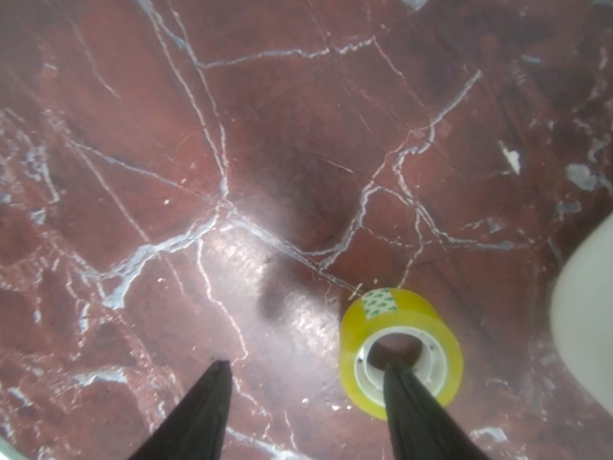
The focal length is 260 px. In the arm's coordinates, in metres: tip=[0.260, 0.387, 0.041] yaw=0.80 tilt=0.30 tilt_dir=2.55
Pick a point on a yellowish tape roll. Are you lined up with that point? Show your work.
Yellowish tape roll: pixel (387, 312)
Going straight down, the gripper lands at: (311, 330)
Gap right in the image ≈ 0.031 m
Gap up in the image ≈ 0.019 m
Image right, in the arm's axes = (cos(yaw), sin(yaw)) = (cos(0.80), sin(0.80)) = (0.697, 0.717)
Image up, in the arm's axes = (-sin(yaw), cos(yaw)) = (-0.717, 0.697)
Move = gap right · image right + gap up · image up = 0.031 · (0.697, 0.717) + 0.019 · (-0.717, 0.697) = (0.008, 0.035) m
New position = tip + move = (0.260, 0.387) + (0.008, 0.035) = (0.268, 0.422) m
Distance to move = √(0.008² + 0.035²) = 0.036 m
Lined up (within 0.02 m)? 0.036 ≥ 0.02, so no
